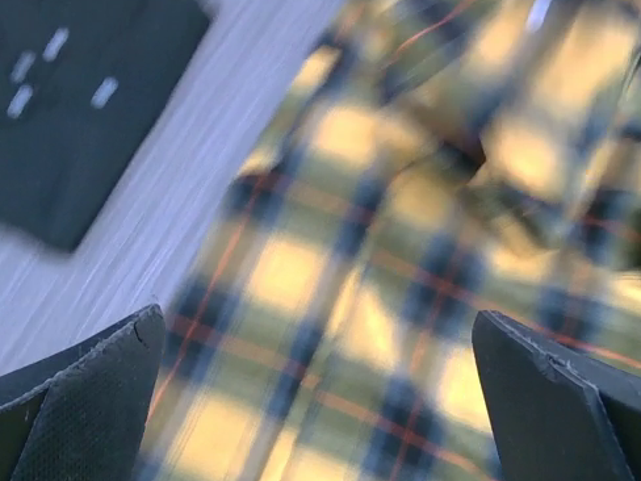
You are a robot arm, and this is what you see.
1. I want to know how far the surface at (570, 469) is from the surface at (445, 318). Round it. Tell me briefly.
Approximately 13in.
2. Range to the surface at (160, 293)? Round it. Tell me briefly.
Estimated at 17in.
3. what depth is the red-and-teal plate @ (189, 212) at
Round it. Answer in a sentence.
I don't see a red-and-teal plate.
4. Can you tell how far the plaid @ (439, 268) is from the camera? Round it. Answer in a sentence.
The depth is 17in.
